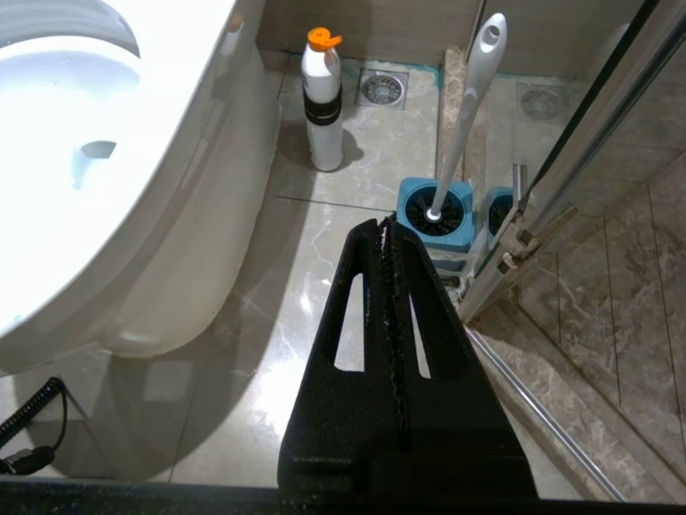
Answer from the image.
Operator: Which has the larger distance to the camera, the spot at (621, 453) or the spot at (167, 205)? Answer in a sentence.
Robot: I'd go with the spot at (621, 453).
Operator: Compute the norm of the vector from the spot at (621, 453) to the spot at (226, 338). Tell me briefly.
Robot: Around 22.7 inches, point to point.
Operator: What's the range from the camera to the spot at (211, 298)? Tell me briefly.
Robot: Depth: 26.9 inches.
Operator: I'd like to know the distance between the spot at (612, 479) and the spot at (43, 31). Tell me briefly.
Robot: roughly 34.6 inches
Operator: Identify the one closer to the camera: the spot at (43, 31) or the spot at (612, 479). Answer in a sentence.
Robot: It's the spot at (43, 31).
